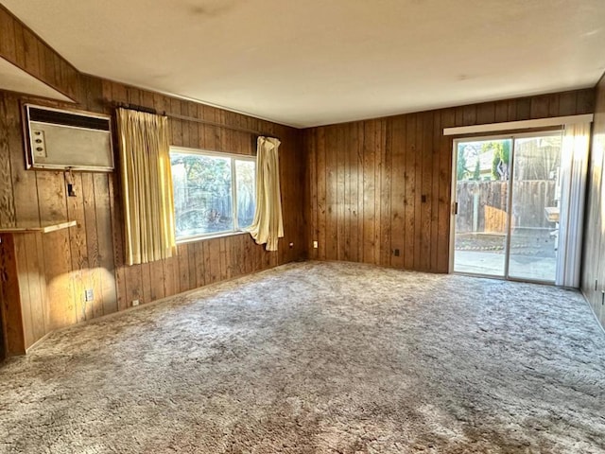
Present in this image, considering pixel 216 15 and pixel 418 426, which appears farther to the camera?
pixel 216 15

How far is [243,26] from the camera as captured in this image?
2.38m

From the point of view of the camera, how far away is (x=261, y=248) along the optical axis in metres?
5.66

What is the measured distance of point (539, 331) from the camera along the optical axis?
3.04 m

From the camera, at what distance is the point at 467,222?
505 cm

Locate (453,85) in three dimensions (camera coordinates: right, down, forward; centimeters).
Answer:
(175, -164, 387)

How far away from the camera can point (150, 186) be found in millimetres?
3826

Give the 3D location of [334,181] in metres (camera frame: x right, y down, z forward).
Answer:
(0.59, -0.85, 6.21)

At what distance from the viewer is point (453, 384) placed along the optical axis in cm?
224

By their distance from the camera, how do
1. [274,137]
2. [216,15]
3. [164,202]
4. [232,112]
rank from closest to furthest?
[216,15] < [164,202] < [232,112] < [274,137]

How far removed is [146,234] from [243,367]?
211cm

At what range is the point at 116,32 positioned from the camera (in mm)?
2434

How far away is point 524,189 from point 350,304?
2.95m

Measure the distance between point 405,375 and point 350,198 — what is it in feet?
13.2

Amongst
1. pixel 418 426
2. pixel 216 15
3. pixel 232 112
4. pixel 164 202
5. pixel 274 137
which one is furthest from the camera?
pixel 274 137

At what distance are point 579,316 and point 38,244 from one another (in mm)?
5248

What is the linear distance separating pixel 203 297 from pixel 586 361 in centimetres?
379

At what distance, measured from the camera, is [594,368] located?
240 centimetres

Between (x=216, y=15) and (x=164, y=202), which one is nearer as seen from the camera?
(x=216, y=15)

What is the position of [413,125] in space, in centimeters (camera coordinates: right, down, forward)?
(175, -160, 528)

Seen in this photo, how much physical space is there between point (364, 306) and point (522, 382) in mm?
1737

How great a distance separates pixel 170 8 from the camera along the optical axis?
2.14 meters

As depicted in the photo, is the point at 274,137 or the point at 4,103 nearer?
the point at 4,103
